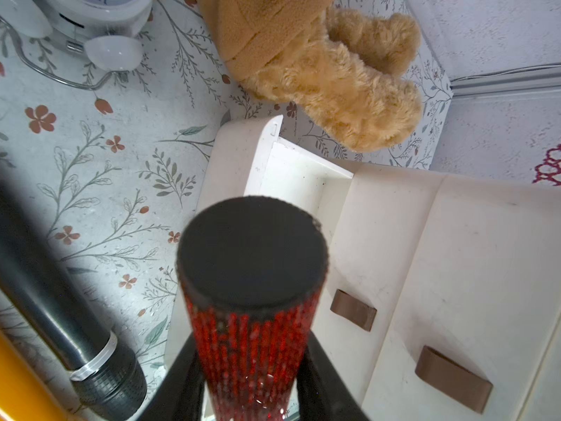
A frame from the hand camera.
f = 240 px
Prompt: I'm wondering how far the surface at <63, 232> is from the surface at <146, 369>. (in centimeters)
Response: 16 centimeters

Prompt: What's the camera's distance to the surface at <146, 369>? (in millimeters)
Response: 234 millimeters

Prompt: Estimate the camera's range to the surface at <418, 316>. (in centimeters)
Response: 19 centimeters

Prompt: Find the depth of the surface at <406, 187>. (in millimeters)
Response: 218 millimeters

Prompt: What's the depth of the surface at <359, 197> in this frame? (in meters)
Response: 0.25 meters

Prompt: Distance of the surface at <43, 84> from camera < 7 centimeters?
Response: No

